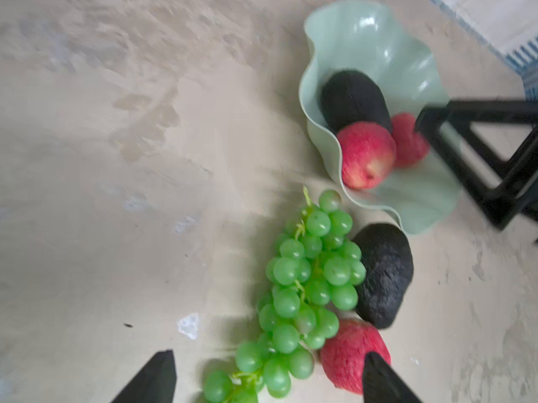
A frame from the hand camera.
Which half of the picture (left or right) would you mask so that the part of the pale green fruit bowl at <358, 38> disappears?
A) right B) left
A) right

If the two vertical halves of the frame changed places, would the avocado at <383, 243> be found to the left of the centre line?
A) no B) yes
B) yes

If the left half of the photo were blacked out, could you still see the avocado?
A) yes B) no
A) yes

